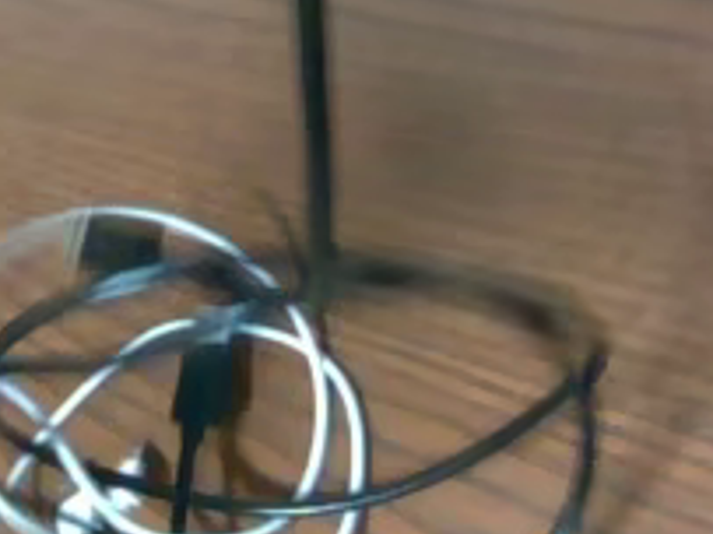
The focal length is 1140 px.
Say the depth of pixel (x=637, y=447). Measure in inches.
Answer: 12.0
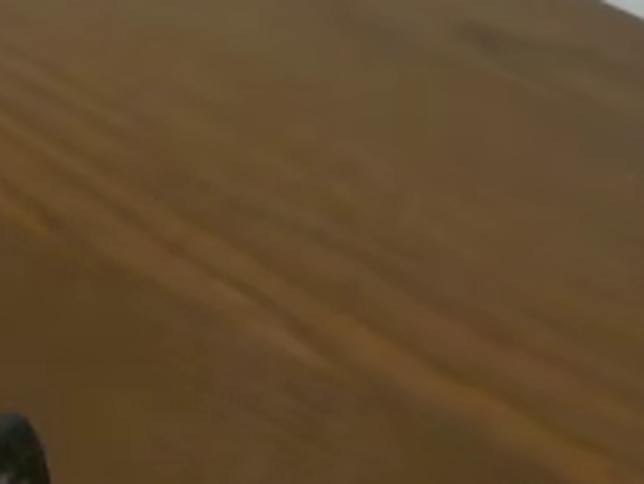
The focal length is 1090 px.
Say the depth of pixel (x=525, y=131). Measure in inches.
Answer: 18.5
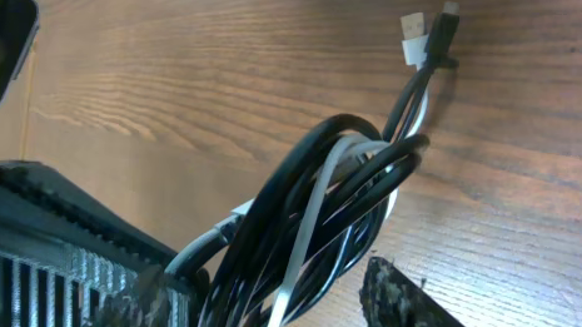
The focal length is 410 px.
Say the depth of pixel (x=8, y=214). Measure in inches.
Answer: 3.8
